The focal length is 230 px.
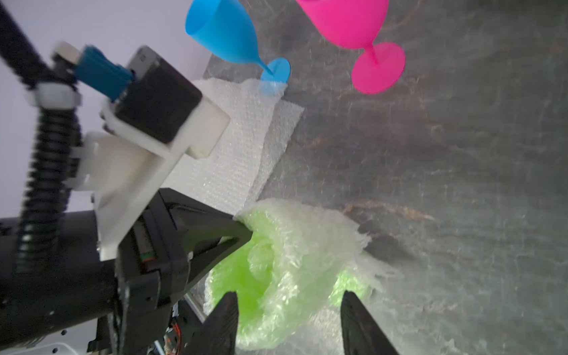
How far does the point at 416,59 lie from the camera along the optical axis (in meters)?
0.299

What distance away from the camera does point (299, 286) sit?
148 millimetres

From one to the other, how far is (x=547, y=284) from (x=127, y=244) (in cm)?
32.8

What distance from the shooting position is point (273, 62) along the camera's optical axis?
0.453 m

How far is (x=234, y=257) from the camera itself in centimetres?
18.9

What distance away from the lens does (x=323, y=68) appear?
38.2cm

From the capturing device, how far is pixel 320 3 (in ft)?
0.646

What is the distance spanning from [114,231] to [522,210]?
1.072 feet

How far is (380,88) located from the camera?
0.317 meters

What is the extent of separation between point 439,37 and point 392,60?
57mm

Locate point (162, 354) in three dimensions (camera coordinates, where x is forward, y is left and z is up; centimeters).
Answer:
(44.4, 23.7, -32.3)

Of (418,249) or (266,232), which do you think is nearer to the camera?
(266,232)

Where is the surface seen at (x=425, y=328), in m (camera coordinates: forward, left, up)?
(0.232, -0.148, -0.147)

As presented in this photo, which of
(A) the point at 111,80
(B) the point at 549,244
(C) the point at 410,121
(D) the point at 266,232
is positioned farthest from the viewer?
(C) the point at 410,121

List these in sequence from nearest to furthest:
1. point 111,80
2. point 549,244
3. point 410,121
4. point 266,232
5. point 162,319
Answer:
point 111,80, point 162,319, point 266,232, point 549,244, point 410,121

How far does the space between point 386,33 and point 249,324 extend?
0.385 m

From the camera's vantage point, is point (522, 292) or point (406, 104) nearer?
point (522, 292)

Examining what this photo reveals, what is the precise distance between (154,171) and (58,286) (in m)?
0.067

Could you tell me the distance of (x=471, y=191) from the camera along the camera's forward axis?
23.6cm

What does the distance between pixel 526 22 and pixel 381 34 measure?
0.158 meters

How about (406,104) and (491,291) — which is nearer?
(491,291)

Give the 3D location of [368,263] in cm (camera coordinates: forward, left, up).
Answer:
(27.6, -10.4, -9.9)

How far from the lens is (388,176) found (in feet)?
0.937
